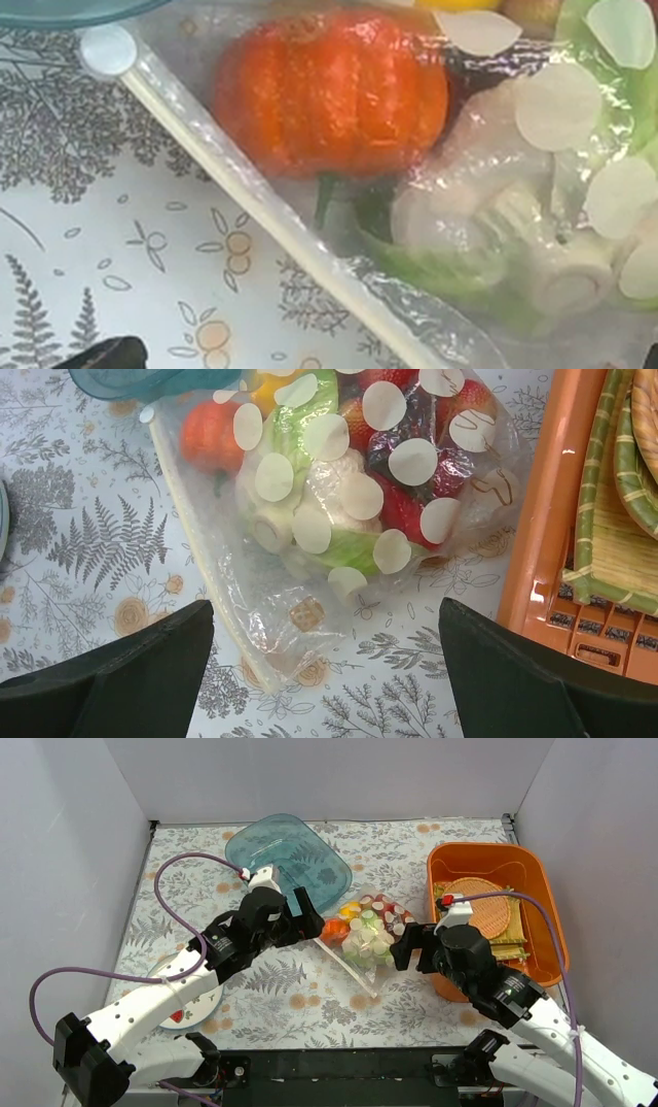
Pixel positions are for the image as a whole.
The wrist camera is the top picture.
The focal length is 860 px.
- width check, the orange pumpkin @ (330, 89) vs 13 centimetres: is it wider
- No
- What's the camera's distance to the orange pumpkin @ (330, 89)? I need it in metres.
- Maybe 0.265 metres.
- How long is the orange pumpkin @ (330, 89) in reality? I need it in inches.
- 3.0 inches.
